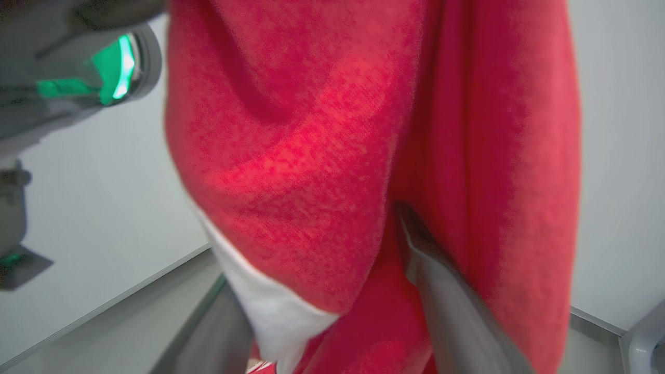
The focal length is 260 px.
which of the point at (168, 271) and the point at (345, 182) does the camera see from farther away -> point at (168, 271)
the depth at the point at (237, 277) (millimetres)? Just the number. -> 68
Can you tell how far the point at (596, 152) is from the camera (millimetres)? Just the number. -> 430
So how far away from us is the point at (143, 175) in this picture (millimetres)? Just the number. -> 492
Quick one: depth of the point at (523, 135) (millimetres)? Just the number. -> 58
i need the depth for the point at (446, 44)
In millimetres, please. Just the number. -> 68
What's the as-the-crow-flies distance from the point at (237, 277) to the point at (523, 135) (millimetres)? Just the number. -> 79
